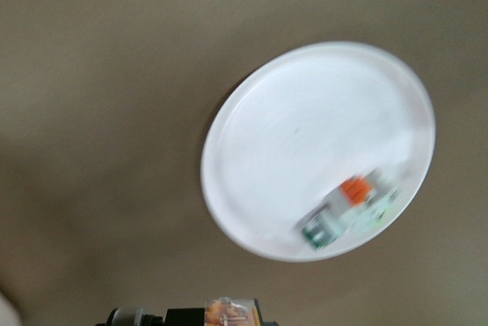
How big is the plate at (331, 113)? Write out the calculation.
Actual size ≈ 19.3 cm
Edges: (232, 238), (405, 64)
Apparent size = √((405 − 232)² + (238 − 64)²) = 245 px
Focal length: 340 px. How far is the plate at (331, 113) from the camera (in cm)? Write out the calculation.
Depth = focal length × actual size / apparent size = 340 × 19.3 / 245 = 26.8 cm
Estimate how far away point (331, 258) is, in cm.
34.8
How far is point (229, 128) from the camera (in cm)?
27.3
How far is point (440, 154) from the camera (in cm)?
29.2
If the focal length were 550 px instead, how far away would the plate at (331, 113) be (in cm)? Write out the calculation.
Depth = focal length × actual size / apparent size = 550 × 19.3 / 245 = 43.3 cm
